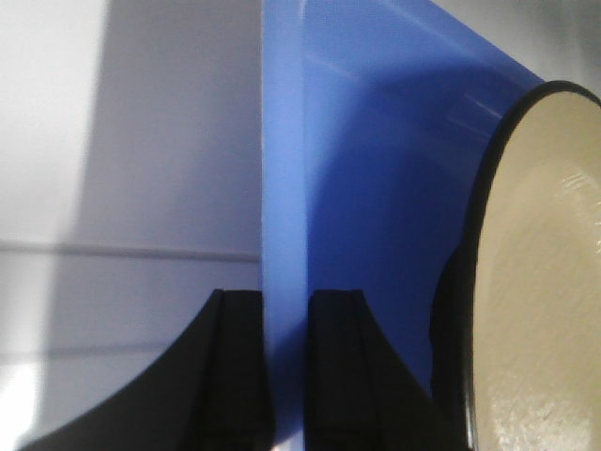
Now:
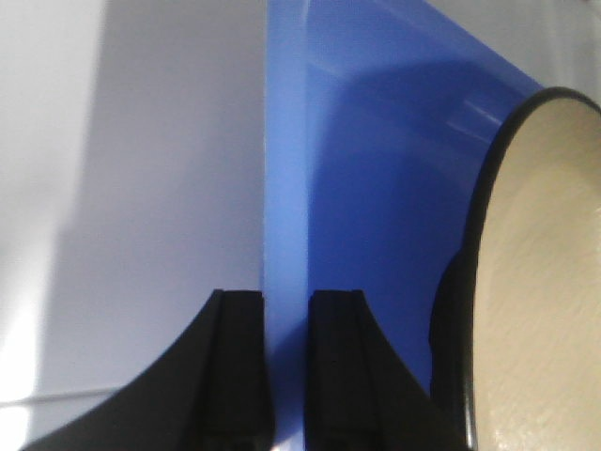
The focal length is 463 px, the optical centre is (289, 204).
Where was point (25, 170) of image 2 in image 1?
[40, 37]
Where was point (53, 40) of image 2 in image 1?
out of view
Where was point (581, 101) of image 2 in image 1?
moved
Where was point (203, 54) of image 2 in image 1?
out of view
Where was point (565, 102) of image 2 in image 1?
moved
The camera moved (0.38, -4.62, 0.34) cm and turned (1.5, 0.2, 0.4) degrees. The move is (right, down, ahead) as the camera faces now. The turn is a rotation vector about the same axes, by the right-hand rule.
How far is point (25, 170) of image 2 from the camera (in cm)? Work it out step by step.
Same point in image 1: (40, 37)
Lens distortion: small
Without the rotation = (40, 37) rotated by (-1.5, -0.2, -0.4) degrees = (39, 52)
Disparity in y = 52 - 170 = -118 px
Pixels from centre = 52 - 204 = -152 px
Depth = (focal length * move down - pixels from centre * move ahead) / disparity = (463 * (-4.62) - (-152) * 0.34) / (-118) = (-2139.06 - (-51.68)) / (-118) = -2087.38 / (-118) = 17.7 cm
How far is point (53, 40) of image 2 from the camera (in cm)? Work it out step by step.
Same point in image 1: out of view, so can't triangulate
Depth by eye: about 18.9 cm
